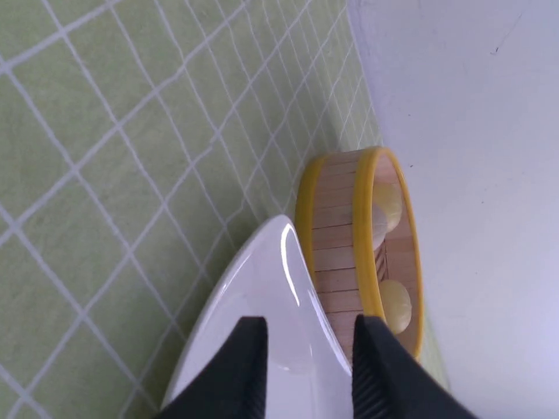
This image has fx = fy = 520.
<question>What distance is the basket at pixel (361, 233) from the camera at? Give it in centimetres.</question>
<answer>41.5 centimetres.</answer>
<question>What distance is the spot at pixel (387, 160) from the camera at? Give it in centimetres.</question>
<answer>57.2 centimetres.</answer>
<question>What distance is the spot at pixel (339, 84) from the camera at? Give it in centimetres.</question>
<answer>63.6 centimetres.</answer>
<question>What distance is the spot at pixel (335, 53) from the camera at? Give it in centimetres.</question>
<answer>63.9 centimetres.</answer>
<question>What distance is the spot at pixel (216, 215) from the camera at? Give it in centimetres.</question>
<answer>33.7 centimetres.</answer>
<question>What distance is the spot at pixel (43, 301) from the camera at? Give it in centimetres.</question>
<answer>21.0 centimetres.</answer>
